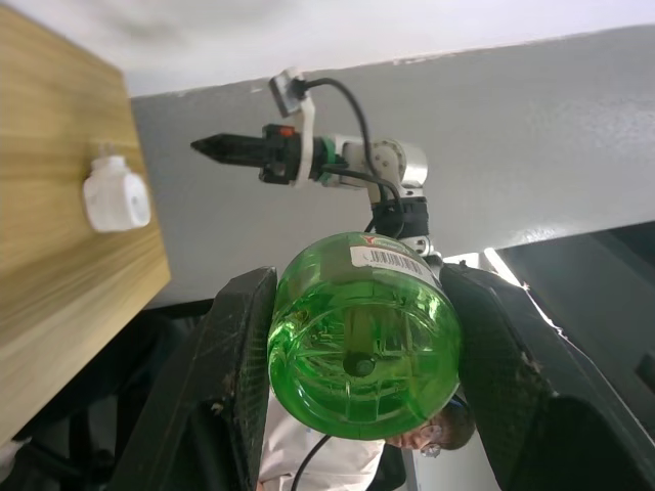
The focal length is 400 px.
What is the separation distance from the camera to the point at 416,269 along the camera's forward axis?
86mm

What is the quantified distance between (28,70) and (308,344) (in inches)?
13.61

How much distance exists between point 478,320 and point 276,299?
0.141ft

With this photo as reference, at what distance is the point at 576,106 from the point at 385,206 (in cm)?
64.6

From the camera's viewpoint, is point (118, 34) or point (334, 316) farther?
point (118, 34)

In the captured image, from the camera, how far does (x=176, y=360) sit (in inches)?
2.53

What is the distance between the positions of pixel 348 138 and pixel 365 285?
0.368 metres

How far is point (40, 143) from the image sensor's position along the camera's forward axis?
0.304 metres

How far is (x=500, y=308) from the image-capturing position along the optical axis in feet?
0.236

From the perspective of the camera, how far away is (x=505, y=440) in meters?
0.067

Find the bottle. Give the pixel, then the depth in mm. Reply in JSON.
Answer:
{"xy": [358, 326], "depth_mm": 82}

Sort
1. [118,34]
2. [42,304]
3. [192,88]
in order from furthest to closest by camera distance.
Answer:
[192,88]
[118,34]
[42,304]

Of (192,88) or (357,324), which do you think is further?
(192,88)

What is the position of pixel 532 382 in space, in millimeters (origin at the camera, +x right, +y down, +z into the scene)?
(31, 21, 60)

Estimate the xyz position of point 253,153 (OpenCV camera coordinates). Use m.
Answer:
(-0.068, -0.085, 0.375)

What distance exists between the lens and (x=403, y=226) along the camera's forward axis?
0.398m

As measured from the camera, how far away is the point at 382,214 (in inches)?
16.07

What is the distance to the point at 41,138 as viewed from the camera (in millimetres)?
307
